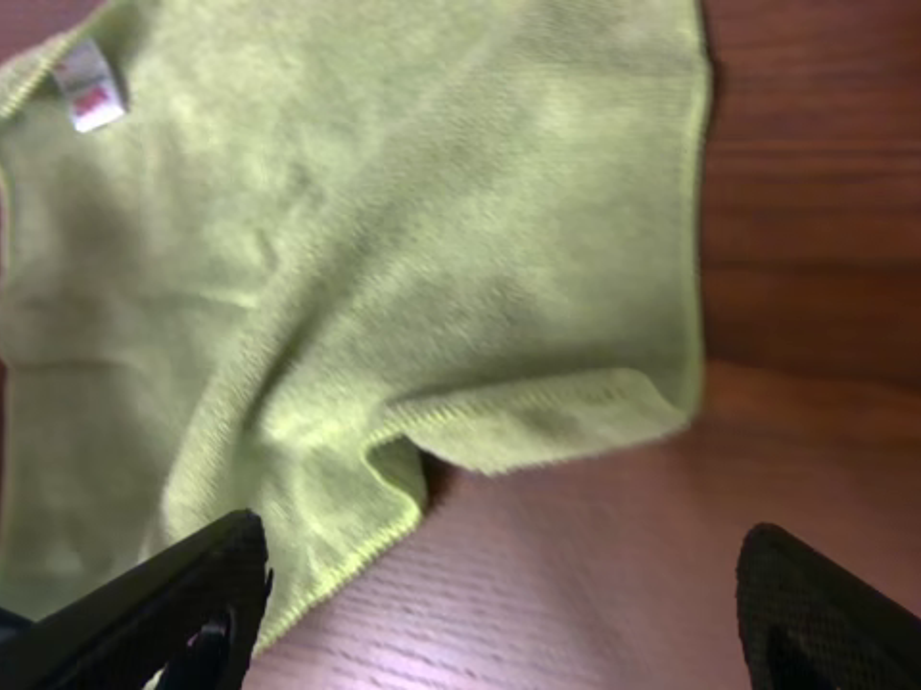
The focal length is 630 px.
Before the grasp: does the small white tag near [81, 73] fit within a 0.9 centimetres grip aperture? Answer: No
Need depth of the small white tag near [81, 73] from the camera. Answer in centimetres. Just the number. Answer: 25.8
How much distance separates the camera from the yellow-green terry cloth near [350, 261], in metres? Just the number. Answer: 0.192
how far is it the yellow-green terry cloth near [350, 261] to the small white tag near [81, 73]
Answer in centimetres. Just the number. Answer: 16.9
